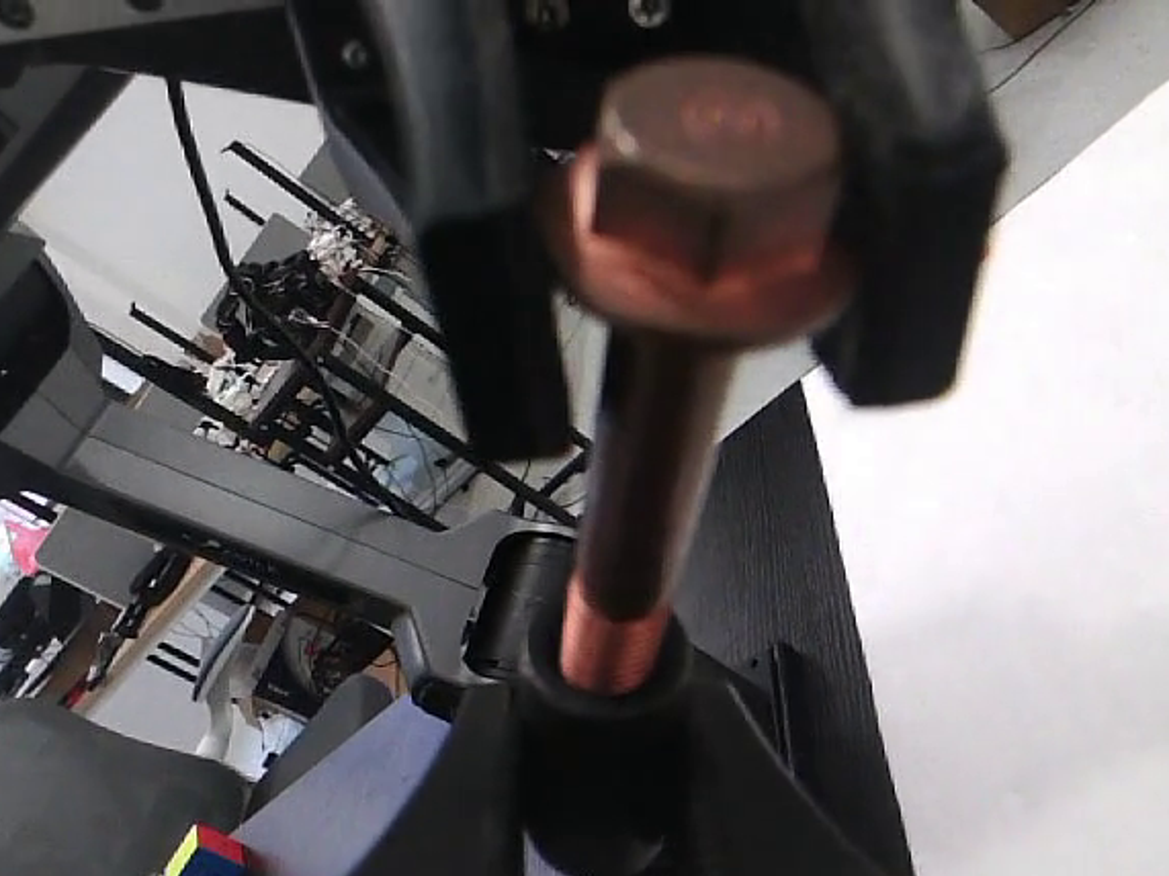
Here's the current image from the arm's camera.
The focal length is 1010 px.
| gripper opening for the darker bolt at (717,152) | 1.4 centimetres |
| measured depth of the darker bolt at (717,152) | 5.7 centimetres |
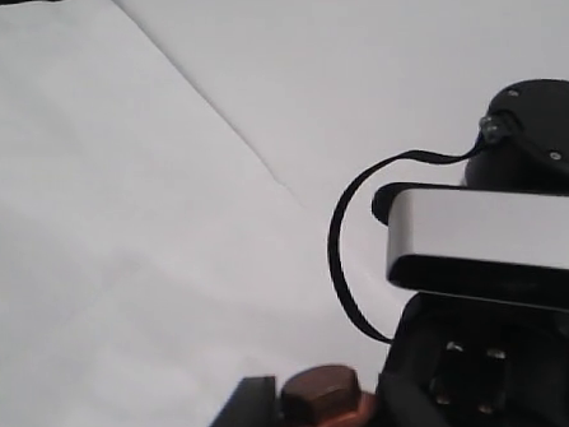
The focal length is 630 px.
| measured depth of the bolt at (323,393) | 10.6 centimetres |
